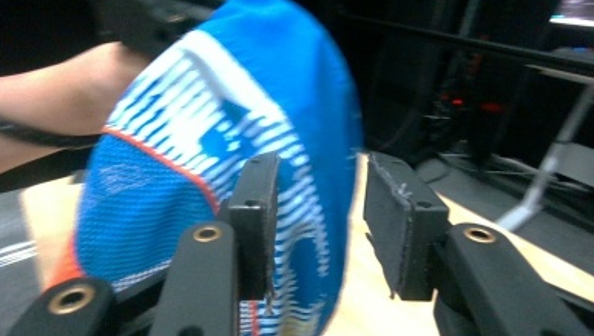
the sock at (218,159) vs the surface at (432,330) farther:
the surface at (432,330)
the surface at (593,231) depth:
1.58 m
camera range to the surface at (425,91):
1.55 m
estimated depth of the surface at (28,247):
1.21 m
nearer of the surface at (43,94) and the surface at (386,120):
the surface at (43,94)
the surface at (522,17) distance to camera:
1.61 m
